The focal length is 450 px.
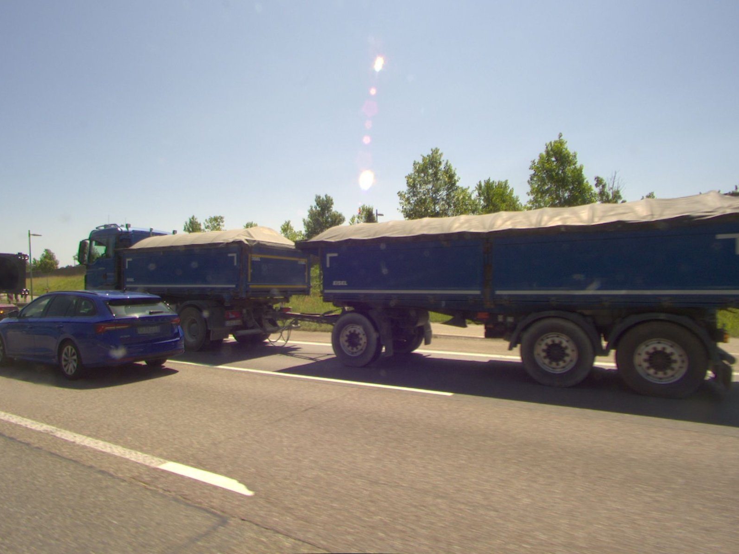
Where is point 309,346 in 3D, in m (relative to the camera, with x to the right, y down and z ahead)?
(-1.57, 1.76, 11.72)

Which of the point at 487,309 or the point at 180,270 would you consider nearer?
the point at 487,309

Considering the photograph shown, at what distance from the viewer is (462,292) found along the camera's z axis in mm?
7541

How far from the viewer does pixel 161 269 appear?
1134 centimetres

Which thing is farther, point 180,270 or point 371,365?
point 180,270

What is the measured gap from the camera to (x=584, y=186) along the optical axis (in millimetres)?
34719

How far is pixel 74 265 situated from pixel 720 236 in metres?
89.7

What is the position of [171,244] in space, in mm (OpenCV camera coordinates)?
(-5146, -802, 11504)

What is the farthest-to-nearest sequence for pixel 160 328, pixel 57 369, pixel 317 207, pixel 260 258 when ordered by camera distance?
pixel 317 207
pixel 260 258
pixel 57 369
pixel 160 328

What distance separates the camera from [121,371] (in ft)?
26.4

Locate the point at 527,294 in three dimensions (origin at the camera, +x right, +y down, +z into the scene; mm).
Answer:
(2399, 258, 7068)

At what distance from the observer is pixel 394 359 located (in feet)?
31.3

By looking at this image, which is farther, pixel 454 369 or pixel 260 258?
pixel 260 258

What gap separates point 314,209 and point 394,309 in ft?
108

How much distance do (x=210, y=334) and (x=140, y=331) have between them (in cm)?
347

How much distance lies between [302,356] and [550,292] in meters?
5.48

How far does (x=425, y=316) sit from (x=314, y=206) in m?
32.5

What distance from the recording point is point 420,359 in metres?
9.70

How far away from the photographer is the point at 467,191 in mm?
37046

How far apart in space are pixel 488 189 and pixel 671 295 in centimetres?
4398

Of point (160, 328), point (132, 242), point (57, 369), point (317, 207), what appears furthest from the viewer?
point (317, 207)

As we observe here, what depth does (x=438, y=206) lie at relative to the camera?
41.8 metres

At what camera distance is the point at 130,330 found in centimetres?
706
